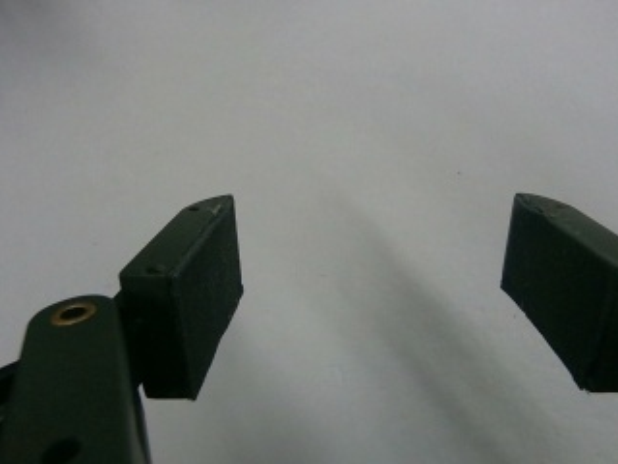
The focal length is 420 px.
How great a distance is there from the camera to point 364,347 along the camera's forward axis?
14.1 centimetres

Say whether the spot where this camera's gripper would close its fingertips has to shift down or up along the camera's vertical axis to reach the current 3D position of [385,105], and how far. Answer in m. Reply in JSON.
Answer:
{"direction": "up", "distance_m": 0.063}

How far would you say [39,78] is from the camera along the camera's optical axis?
0.228m

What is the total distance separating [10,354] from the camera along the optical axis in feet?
0.533

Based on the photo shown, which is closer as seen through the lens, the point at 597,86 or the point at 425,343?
the point at 425,343

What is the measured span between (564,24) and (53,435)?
0.237m

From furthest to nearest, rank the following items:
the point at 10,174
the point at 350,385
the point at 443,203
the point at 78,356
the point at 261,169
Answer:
the point at 10,174
the point at 261,169
the point at 443,203
the point at 350,385
the point at 78,356

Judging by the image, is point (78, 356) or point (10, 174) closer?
point (78, 356)

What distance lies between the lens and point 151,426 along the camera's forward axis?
14.2cm

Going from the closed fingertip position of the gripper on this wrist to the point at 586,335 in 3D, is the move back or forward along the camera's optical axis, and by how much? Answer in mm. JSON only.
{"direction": "back", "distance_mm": 38}

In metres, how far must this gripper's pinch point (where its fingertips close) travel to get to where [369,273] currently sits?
0.042

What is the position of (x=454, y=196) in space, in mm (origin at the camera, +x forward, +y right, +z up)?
(159, 57, 14)

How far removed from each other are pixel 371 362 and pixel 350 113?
4.21 inches

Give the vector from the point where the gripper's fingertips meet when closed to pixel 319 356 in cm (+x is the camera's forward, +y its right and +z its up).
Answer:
(3.1, -1.4, -3.6)

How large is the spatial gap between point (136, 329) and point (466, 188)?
13.0cm

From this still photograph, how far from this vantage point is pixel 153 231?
17.6 cm

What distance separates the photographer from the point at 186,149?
0.627 ft

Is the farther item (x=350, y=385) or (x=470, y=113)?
(x=470, y=113)

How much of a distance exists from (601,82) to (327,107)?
0.393 ft

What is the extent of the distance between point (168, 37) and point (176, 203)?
0.104 m

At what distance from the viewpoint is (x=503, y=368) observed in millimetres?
130

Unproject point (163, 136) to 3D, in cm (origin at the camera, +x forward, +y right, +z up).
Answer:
(19.7, -6.6, 4.4)

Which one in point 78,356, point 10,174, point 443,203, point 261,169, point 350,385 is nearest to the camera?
point 78,356

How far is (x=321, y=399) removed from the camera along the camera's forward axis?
0.136 metres

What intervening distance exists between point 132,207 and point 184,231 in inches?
4.28

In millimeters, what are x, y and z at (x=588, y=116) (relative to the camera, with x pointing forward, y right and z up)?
(165, 116, 48)

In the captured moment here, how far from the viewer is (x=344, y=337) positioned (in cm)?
14.4
